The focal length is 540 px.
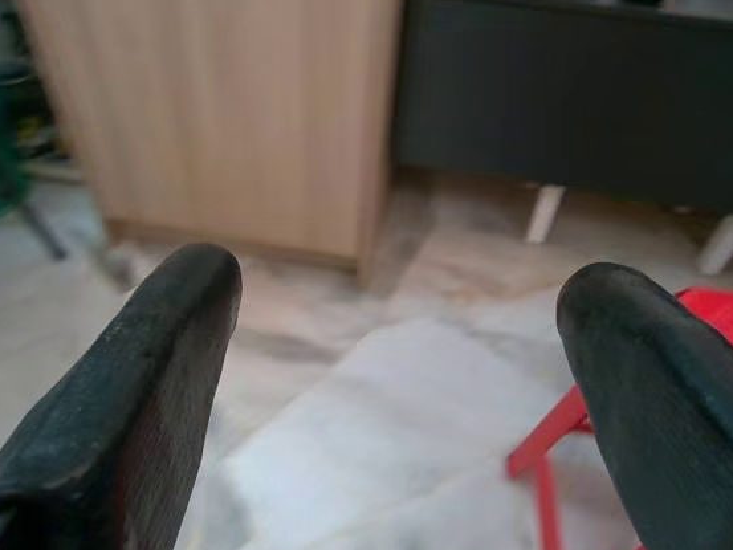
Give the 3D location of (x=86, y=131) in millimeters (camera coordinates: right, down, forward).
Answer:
(-504, -258, 956)

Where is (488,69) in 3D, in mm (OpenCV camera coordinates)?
(211, -357, 928)

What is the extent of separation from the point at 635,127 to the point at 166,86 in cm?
81.3

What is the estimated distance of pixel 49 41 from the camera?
856 mm

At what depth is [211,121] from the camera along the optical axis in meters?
0.903

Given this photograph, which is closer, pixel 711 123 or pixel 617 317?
pixel 617 317

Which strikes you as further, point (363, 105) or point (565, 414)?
point (363, 105)

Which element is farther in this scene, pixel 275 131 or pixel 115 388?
pixel 275 131

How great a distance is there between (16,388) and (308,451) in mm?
495

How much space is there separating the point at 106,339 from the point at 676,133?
42.77 inches

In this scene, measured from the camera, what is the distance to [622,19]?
84.8 cm

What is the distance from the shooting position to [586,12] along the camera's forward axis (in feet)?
2.787

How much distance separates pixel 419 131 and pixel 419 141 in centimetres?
2.0

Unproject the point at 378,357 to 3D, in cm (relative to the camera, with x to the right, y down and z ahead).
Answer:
(2.1, 15.0, 99.3)

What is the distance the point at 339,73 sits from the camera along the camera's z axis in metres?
0.815

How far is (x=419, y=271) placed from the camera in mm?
1175

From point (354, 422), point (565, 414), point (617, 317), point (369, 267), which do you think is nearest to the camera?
point (617, 317)

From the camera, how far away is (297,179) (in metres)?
0.955

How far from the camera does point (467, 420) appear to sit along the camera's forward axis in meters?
0.912

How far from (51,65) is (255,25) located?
1.232 ft

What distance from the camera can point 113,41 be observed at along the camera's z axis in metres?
0.838

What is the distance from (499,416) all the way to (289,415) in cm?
35.3

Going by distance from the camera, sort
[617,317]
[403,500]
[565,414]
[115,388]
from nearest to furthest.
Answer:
[115,388] < [617,317] < [565,414] < [403,500]
